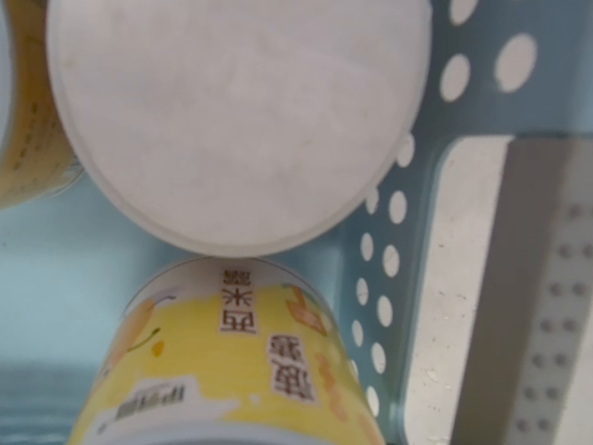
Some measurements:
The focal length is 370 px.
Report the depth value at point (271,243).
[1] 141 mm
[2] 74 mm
2
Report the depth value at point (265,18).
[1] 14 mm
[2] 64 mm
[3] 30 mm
2
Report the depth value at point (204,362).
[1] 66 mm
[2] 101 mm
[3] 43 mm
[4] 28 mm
1
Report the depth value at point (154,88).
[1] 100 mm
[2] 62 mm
2
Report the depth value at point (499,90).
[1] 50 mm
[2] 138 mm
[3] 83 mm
3
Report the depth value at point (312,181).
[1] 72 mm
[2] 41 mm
1
